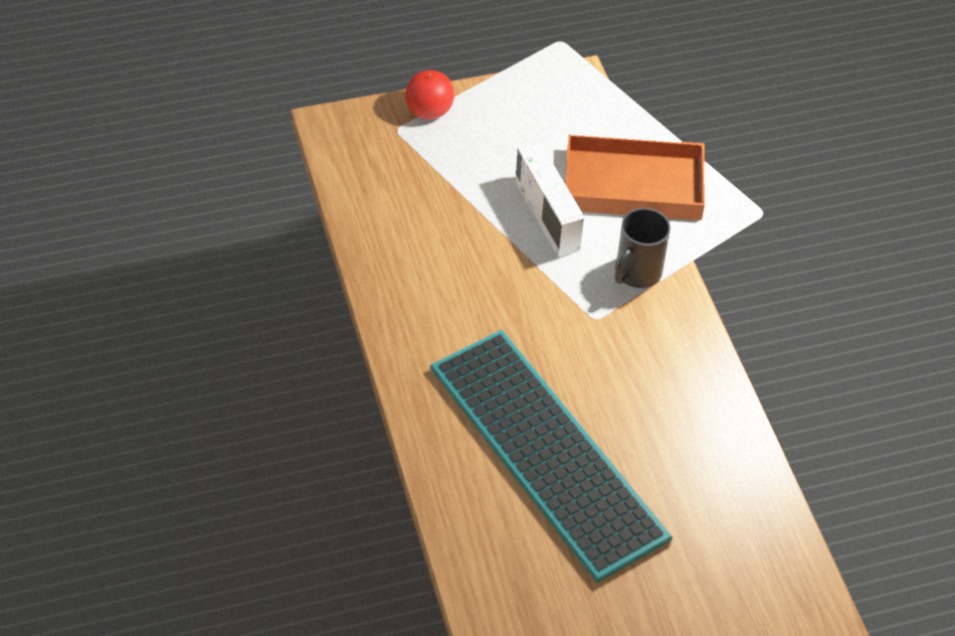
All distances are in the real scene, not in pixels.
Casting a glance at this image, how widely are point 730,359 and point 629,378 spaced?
0.531 feet

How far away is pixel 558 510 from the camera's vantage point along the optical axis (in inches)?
97.22

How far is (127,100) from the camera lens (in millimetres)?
3852

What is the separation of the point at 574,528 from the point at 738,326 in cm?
116.2

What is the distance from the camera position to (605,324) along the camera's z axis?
2701mm

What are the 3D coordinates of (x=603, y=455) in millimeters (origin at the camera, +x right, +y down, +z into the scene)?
(182, 199, 2533)

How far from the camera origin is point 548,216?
2767 millimetres

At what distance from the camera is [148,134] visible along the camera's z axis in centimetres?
379.0

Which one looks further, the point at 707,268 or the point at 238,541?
the point at 707,268

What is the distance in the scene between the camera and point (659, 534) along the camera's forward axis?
96.46 inches

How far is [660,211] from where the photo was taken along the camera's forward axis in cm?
282.9

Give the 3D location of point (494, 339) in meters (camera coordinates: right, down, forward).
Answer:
(0.026, 0.032, 2.655)

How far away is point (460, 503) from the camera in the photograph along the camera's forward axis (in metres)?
2.49

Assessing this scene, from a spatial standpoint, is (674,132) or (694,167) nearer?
(694,167)

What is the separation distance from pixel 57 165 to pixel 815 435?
1.68m

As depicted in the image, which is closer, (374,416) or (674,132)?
(374,416)

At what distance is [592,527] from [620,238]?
1.606 feet
